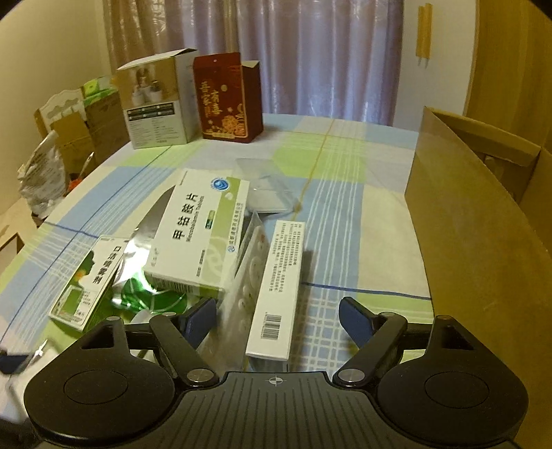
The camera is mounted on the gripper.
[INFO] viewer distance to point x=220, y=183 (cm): 24.4
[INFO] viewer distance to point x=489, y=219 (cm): 11.9
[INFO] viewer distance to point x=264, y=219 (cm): 29.2
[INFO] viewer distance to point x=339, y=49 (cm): 102.7
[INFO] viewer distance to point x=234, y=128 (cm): 43.0
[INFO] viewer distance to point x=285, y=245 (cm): 20.8
